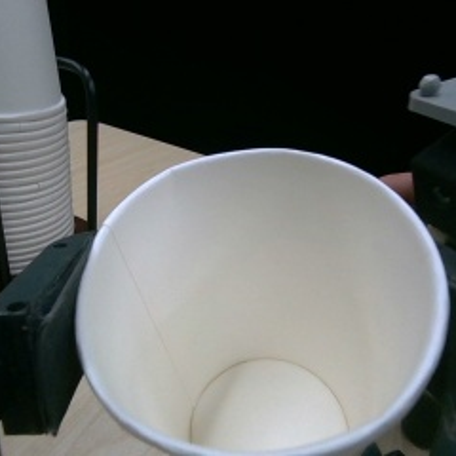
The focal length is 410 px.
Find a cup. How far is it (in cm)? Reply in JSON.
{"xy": [263, 306], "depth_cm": 12.7}
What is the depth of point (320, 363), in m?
0.13
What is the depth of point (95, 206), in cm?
27.0
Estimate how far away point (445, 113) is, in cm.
12.1
